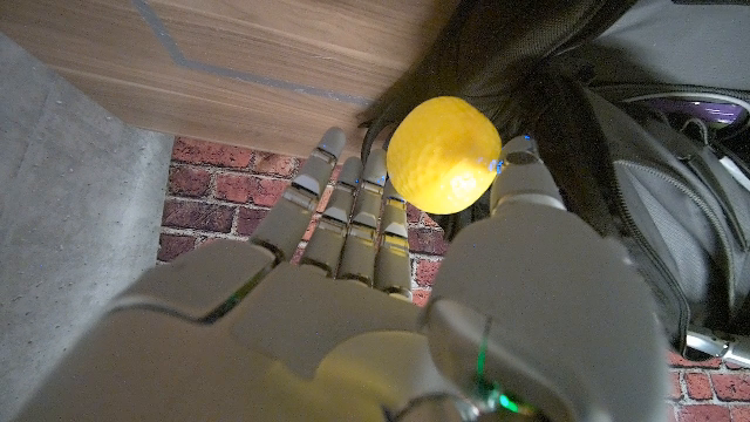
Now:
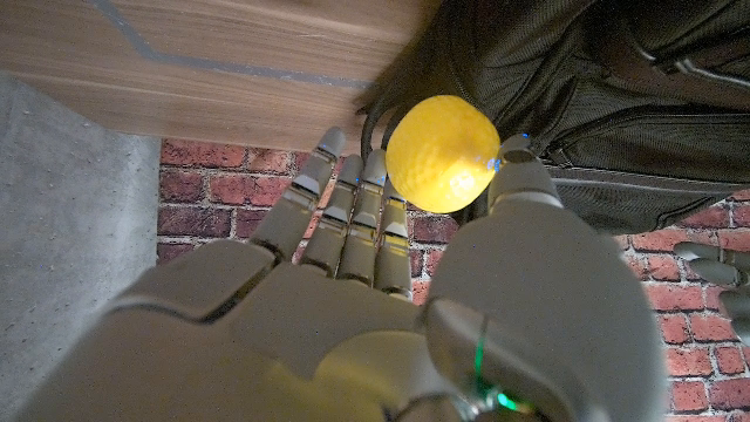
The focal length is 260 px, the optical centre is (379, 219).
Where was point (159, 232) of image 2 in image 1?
[164, 223]
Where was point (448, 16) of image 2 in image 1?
[438, 53]
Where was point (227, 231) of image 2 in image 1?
[229, 227]
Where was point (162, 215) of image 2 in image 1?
[168, 207]
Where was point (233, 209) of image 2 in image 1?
[236, 206]
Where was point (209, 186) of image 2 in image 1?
[215, 184]
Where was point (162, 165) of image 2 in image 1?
[173, 161]
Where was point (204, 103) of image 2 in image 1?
[221, 107]
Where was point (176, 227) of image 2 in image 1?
[180, 220]
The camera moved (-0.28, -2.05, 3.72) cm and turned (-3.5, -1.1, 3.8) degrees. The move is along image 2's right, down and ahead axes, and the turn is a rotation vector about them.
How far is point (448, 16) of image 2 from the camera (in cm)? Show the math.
Same point in image 1: (438, 53)
Lens distortion: small, but non-square pixels can throw off triangulation
Depth ≈ 20.4 cm
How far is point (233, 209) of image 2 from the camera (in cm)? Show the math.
Same point in image 1: (236, 206)
Lens distortion: small
Without the rotation = (236, 206) rotated by (3.5, 1.1, -3.8) degrees = (241, 200)
Disparity in y = 200 - 209 = -9 px, too small to triangulate
Depth ≈ 56.2 cm
